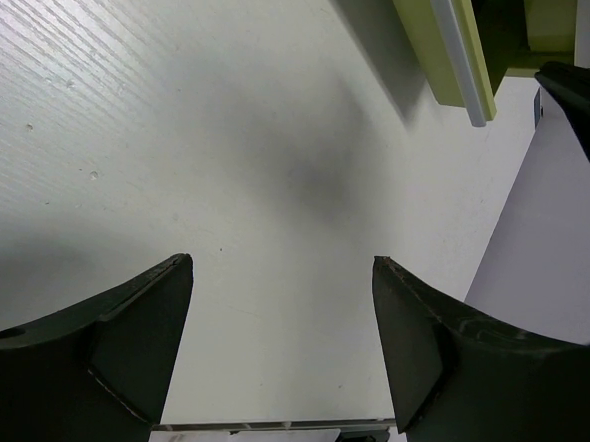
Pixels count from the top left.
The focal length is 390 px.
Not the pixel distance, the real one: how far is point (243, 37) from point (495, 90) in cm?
It comes to 25.7 cm.
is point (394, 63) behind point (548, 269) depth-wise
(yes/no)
No
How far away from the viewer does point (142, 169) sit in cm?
Estimated at 21.0 cm.
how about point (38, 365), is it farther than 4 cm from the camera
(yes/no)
Yes
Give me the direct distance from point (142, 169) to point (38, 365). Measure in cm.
I get 16.2 cm.
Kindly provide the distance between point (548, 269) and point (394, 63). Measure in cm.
That's roughly 64.3 cm.
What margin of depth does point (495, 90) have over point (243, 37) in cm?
Around 13.4 cm, I think.
